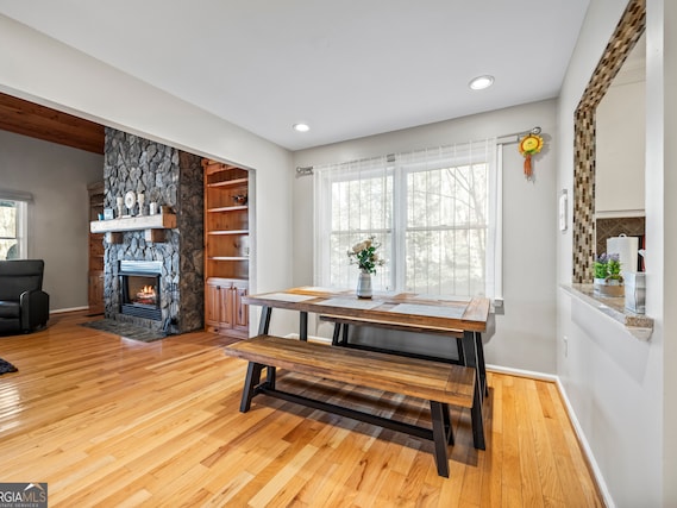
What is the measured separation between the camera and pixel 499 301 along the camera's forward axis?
2.63m

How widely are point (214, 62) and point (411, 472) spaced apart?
9.47ft

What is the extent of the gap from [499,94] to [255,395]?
3.14m

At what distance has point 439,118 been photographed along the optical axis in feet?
9.51

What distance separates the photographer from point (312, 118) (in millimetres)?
2991

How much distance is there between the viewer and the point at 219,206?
4612mm

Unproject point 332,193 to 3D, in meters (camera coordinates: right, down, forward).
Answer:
(-0.06, -0.73, 3.57)

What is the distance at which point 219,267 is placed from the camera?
15.1ft

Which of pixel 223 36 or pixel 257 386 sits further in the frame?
pixel 257 386

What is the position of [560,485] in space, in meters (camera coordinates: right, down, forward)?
(1.09, 1.14, 1.39)

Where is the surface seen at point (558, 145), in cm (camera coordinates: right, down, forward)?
(182, -89, 234)

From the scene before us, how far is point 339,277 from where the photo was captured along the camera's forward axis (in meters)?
3.54

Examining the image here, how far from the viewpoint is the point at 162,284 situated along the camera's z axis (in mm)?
4358

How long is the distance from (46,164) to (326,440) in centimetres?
708

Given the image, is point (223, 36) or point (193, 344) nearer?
point (223, 36)

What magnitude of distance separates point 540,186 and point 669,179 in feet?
6.17

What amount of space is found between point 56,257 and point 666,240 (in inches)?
313

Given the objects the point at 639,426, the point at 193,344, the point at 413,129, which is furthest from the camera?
the point at 193,344

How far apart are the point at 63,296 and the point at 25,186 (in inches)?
80.7

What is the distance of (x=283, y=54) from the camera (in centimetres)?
203

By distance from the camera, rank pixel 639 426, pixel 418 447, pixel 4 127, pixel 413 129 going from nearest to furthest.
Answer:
pixel 639 426, pixel 418 447, pixel 413 129, pixel 4 127

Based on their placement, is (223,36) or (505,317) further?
(505,317)

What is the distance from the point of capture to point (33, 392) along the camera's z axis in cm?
247
